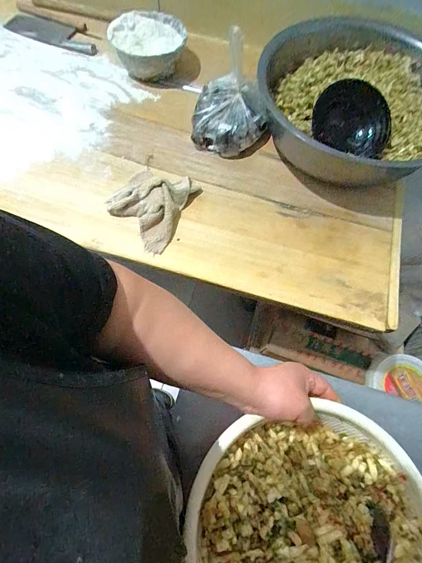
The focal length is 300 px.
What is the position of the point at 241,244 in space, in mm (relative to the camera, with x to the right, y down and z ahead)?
(69, -85, 683)

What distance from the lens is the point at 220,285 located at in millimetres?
651

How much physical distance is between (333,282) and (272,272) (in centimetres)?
13.5

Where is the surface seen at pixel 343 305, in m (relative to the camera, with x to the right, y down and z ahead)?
(0.286, 0.052, 0.638)

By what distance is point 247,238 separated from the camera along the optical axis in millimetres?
689

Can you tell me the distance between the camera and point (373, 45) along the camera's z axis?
726mm

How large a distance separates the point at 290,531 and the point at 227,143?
2.437 feet

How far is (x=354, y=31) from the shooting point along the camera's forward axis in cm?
70.1

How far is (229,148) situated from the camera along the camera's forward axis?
0.744 m

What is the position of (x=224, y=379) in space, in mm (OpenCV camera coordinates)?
(15, 107, 324)

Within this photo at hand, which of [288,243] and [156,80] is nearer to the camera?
[288,243]

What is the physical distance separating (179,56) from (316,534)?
0.965m

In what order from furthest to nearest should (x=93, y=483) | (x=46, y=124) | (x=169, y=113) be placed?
(x=46, y=124) → (x=169, y=113) → (x=93, y=483)

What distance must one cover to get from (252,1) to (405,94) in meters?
0.423

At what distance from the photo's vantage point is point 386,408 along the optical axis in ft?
1.616

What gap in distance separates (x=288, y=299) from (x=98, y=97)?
808 millimetres

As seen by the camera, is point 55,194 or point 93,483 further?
point 55,194

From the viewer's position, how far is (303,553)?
0.296 meters

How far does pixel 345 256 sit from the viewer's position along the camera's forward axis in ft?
2.225

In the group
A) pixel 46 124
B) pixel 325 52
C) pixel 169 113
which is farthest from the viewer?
pixel 46 124

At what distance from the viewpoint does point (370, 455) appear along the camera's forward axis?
0.366 m

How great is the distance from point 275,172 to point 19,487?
0.743 m

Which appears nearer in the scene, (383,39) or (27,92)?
(383,39)
